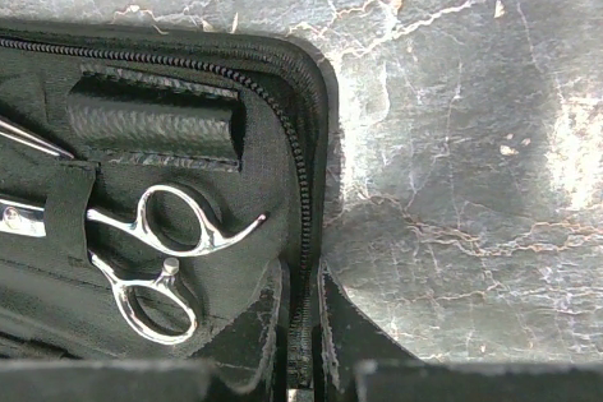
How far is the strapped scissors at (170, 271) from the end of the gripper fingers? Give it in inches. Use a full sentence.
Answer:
From the fingertips, the distance to the strapped scissors at (170, 271) comes to 1.7 inches.
